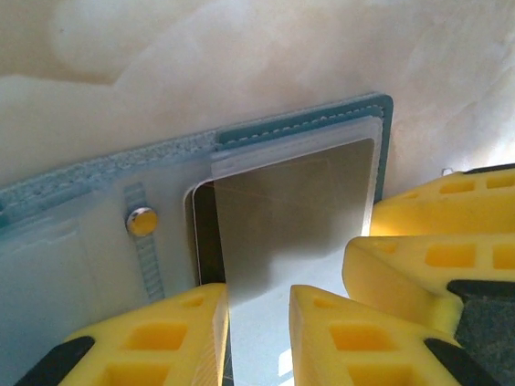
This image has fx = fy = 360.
In this camera frame, is the small metal snap above or below where the gripper is pointing, i.e. should it move up or down? Tell me briefly. Answer: Should be up.
Forward gap along the gripper's axis between gripper tips and the dark card (millimeters)? Tell me briefly. Answer: 17 mm along the approach axis.
Check whether the end effector's approach axis comes within 50 mm of the dark card. Write 1 for yes and 0 for no. Answer: 1
How far do the fingertips need to slide left or right to match up with the small metal snap (millimeters)? Tell me briefly. Answer: Looks like 26 mm left.
